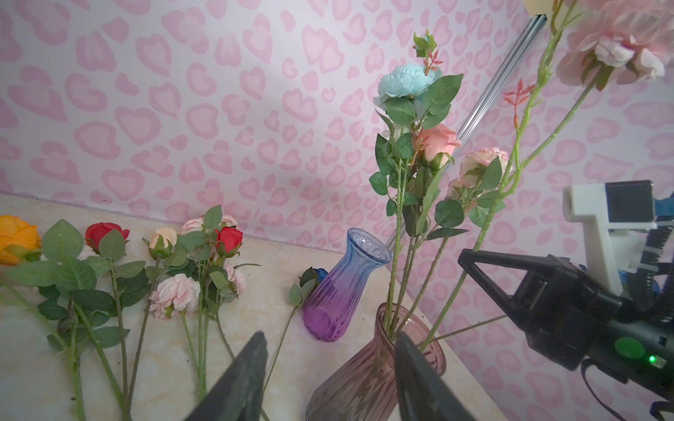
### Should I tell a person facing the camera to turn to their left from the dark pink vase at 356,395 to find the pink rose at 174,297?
No.

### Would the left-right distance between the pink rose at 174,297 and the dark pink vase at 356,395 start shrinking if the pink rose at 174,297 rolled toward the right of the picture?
Yes.

